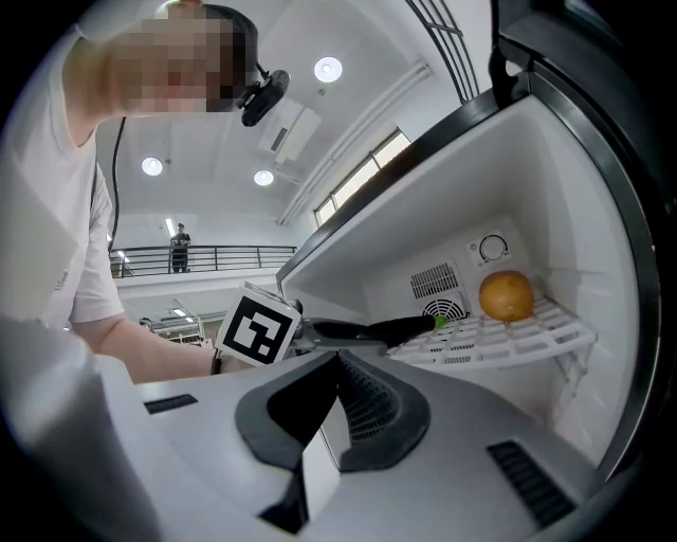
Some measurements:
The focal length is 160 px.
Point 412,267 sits 0.3 m from the camera.
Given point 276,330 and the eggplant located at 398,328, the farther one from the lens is the eggplant located at 398,328.
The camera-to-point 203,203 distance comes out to 3.6 m.
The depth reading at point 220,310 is 4.2 m.
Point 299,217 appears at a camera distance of 5.2 m.
